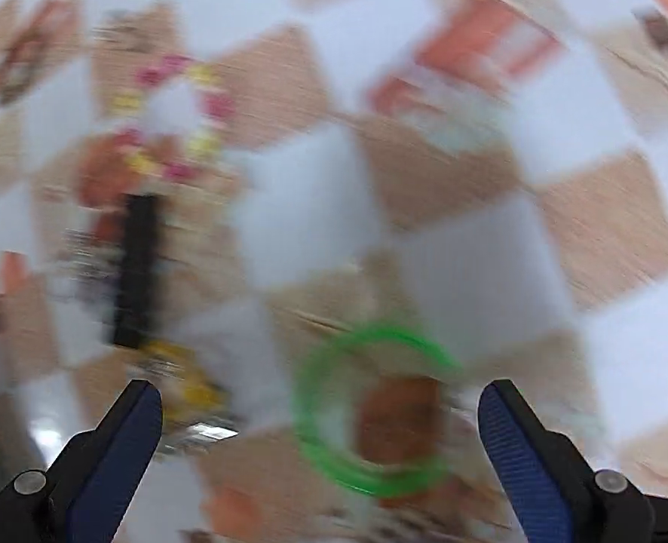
Give me the depth of the checkered desk at (595, 218). (Use unknown if it's out of view.) Estimated at 19 cm.
Compute the depth of the spot at pixel (273, 479) in camera coordinates. I'd say 21 cm.
